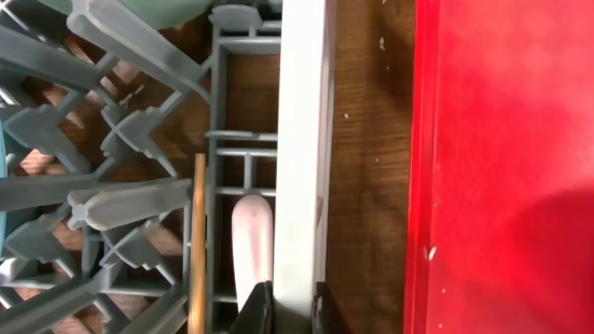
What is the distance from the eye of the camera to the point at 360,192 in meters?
0.176

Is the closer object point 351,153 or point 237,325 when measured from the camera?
point 237,325

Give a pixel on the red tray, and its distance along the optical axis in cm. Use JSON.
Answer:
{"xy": [510, 144], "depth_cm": 17.2}

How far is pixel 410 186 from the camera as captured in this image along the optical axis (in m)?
0.174

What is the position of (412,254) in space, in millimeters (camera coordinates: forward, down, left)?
(174, 44, -58)

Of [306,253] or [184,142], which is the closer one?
[306,253]

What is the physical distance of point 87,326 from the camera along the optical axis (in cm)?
18.2

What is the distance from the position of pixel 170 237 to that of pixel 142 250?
0.016 m

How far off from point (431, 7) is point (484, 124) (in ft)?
0.208

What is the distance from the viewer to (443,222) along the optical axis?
6.85 inches

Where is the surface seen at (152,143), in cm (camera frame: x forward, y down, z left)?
(17.1, -1.1, 7.1)

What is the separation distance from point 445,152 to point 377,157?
0.034m

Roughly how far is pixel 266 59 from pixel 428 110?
0.276 ft

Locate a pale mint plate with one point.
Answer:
[163,0]

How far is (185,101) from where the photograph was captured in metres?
0.178

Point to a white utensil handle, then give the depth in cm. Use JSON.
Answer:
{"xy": [254, 236], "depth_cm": 16.1}

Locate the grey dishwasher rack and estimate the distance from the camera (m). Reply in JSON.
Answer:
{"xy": [217, 101], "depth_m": 0.169}

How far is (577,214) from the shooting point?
0.170 meters

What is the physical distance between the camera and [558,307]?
0.171m

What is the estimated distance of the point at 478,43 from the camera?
0.566 feet
